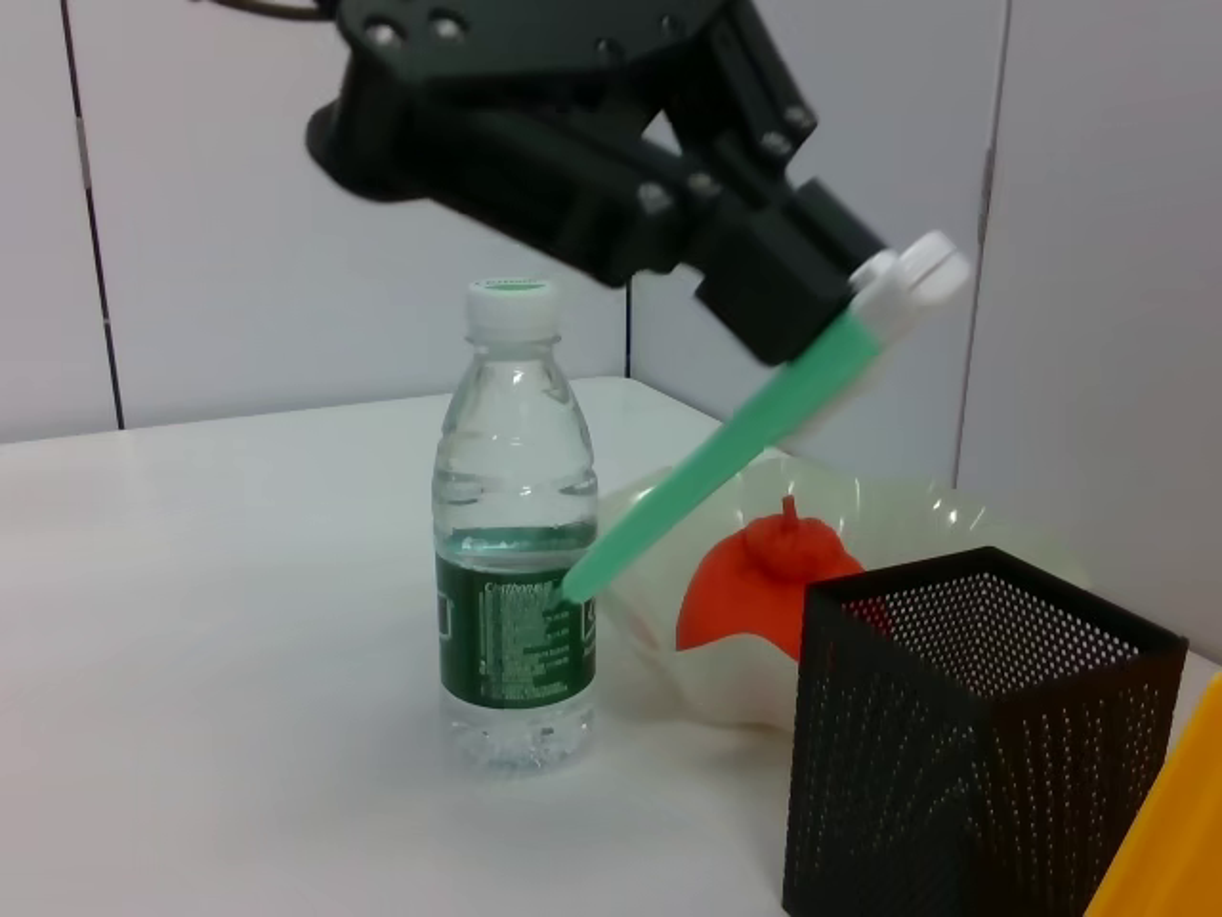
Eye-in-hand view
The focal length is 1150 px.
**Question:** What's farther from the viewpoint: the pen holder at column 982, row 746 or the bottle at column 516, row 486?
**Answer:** The bottle is farther.

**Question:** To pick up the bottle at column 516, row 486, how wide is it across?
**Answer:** Probably around 2.2 inches.

